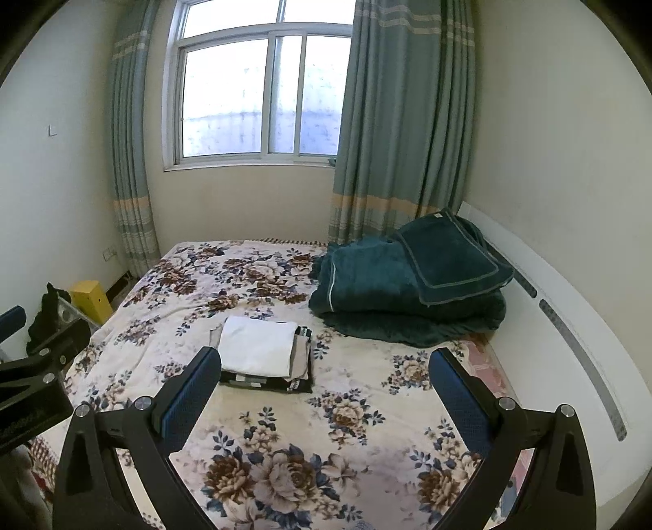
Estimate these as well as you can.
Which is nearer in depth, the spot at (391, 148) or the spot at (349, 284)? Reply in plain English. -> The spot at (349, 284) is closer.
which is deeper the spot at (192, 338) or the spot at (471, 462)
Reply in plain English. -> The farther one is the spot at (192, 338).
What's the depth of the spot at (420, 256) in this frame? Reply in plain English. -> It's roughly 1.212 m from the lens.
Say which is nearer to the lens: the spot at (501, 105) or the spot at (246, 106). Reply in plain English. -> The spot at (501, 105) is nearer the lens.
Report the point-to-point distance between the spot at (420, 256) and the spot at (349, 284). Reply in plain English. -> I'd say 0.403 m.
